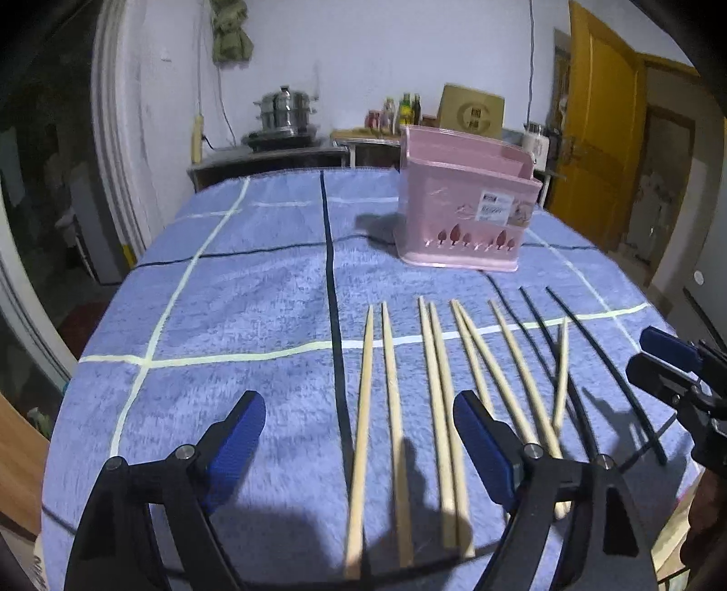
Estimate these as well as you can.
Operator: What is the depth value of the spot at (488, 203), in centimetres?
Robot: 24.0
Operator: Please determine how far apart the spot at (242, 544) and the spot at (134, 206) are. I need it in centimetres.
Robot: 117.0
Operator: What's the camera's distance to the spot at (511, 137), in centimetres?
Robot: 112.0
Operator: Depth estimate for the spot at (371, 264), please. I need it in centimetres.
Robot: 27.7
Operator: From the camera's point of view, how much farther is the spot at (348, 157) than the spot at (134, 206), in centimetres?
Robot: 29.5
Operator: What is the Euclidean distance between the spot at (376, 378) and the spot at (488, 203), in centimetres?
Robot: 20.1
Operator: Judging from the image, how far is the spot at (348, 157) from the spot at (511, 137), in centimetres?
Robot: 92.7
